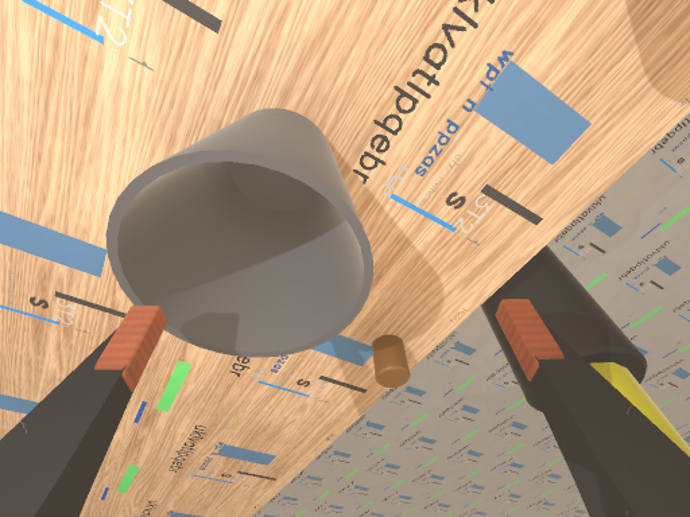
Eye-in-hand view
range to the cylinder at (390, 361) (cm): 24
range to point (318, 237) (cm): 17
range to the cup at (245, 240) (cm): 17
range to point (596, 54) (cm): 16
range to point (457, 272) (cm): 23
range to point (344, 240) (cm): 14
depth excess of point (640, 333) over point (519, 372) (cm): 125
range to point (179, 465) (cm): 37
